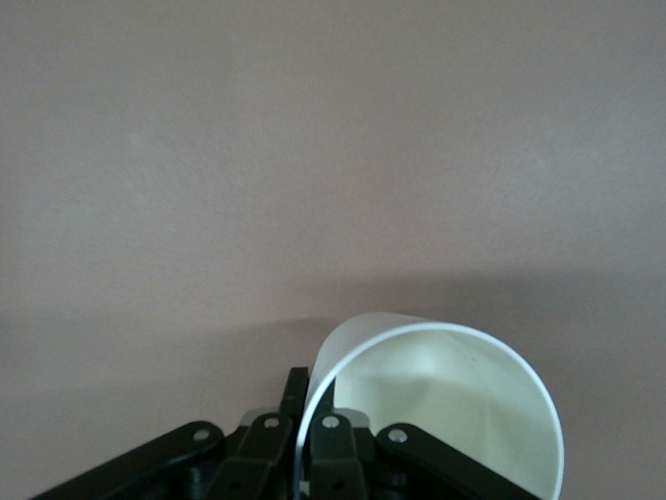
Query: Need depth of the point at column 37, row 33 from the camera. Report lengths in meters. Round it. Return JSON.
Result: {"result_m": 0.23}
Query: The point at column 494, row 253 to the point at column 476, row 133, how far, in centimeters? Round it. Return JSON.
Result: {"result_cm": 7}
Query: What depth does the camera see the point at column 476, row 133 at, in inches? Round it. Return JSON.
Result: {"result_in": 9}
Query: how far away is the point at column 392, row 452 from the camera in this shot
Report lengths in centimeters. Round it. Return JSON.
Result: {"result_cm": 10}
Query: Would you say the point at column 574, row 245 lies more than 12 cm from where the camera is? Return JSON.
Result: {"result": true}
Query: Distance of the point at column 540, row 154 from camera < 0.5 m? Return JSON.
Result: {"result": true}
